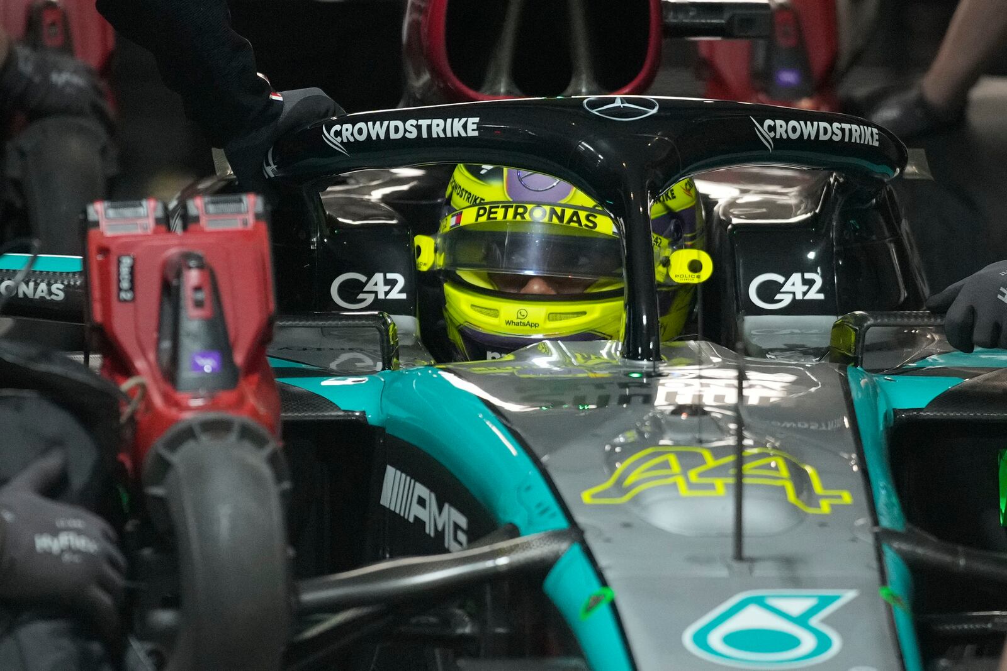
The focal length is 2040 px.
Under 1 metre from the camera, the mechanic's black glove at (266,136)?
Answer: No.
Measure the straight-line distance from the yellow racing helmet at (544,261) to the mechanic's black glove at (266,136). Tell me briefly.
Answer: Somewhere around 0.34 metres.
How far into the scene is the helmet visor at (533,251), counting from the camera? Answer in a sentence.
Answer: The helmet visor at (533,251) sits about 2.29 metres away.
